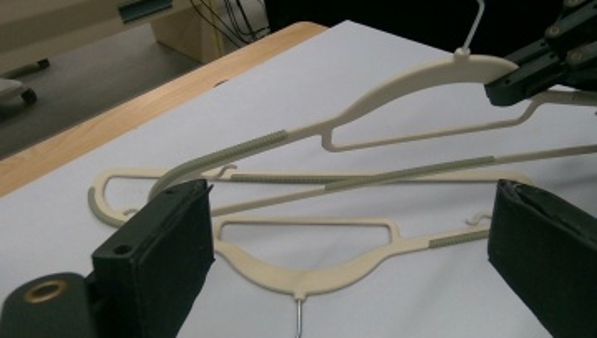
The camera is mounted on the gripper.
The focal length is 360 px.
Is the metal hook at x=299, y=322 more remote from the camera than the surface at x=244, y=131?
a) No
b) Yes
a)
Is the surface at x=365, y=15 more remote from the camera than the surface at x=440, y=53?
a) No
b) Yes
b)
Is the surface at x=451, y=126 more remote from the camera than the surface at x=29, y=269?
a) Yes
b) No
a)
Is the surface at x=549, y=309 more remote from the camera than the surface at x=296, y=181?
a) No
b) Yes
a)
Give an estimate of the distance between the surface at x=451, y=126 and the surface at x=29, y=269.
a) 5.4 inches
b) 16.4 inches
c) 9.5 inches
b)
